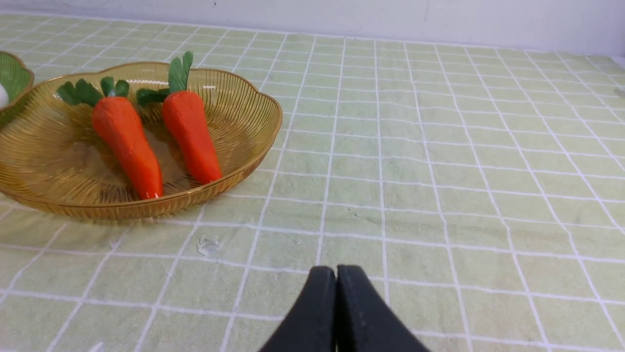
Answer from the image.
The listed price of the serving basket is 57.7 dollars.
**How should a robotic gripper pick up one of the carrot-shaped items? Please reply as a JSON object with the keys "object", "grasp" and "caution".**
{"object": "carrot-shaped item", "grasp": "Close the jaws across the narrow width of the body, near its middle", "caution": "Use gentle force and avoid pulling on the leafy top"}

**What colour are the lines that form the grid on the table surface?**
White

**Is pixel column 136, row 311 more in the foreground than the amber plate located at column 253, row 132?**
Yes.

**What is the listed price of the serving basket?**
57.7 dollars

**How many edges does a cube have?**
Twelve

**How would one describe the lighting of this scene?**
Bright and fairly even

